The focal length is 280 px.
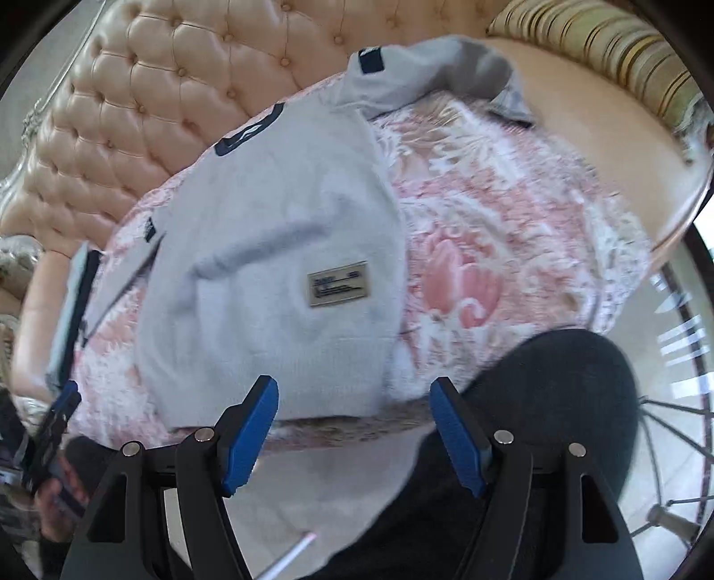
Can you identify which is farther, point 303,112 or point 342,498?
point 342,498

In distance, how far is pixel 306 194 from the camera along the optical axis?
8.83 inches

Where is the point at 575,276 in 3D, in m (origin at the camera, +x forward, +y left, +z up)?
(0.151, -0.162, 0.022)

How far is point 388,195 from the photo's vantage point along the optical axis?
20.5cm

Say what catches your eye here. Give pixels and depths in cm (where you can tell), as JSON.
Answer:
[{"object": "pink floral cover", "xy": [490, 214], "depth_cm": 17.8}, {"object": "sewn label", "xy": [339, 283], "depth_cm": 18.6}, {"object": "striped cushion", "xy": [602, 41]}, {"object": "tufted backrest", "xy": [155, 111], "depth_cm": 39.8}, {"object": "grey sweater", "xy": [267, 250], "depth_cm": 21.2}]

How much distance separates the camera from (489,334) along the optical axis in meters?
0.156

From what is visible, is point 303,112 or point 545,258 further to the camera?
point 303,112

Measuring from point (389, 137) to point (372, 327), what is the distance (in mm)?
202

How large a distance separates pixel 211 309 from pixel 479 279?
8.21 inches

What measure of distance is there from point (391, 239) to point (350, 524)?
694mm

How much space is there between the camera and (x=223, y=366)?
0.634 ft

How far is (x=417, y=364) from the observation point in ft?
0.557

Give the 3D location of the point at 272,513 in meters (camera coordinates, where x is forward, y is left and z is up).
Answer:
(0.597, 0.226, -0.587)

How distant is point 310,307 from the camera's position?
0.187 m

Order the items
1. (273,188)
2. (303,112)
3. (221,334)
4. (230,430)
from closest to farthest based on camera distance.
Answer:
(230,430) → (221,334) → (273,188) → (303,112)

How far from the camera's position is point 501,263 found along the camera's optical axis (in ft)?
0.549

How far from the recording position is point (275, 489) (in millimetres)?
622

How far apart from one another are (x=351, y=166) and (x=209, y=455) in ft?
0.787
